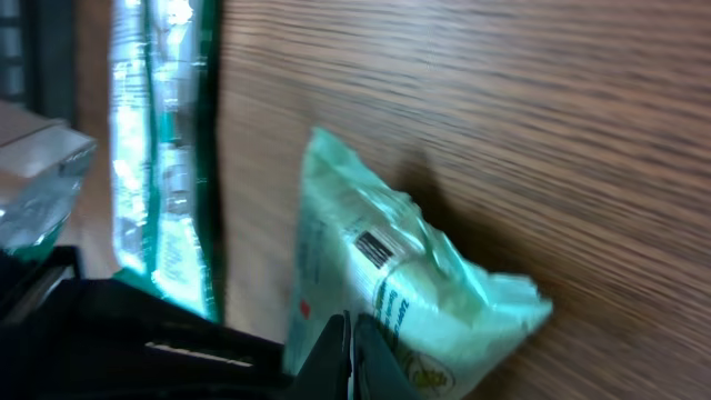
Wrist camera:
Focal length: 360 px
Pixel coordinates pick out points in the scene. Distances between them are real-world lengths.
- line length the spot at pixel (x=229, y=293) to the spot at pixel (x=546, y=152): 187 mm
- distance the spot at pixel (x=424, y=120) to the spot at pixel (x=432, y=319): 65 mm
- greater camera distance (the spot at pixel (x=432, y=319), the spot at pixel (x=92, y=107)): the spot at pixel (x=92, y=107)
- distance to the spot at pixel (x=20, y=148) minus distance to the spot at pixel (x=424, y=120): -37 mm
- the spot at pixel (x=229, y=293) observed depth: 217 mm
